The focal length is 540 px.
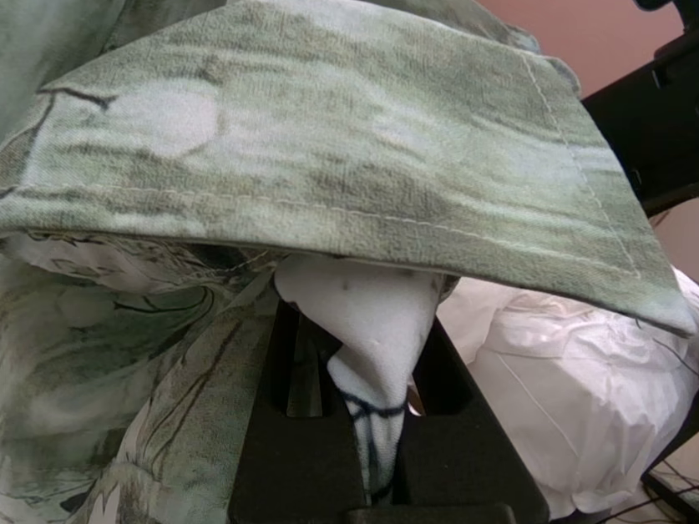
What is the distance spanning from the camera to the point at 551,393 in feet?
3.235

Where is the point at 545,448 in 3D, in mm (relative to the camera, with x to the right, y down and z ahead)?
(356, 343, 1020)

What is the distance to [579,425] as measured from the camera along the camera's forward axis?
0.961 meters

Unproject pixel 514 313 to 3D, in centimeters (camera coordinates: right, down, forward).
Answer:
(29.6, 9.5, 102.2)

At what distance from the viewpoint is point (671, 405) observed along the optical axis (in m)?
1.000

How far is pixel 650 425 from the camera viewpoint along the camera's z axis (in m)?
0.932

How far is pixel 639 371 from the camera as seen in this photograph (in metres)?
0.998

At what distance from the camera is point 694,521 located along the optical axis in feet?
4.867

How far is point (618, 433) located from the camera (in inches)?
36.57

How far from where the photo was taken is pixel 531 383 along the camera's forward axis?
39.58 inches

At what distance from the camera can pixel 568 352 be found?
98.0 centimetres
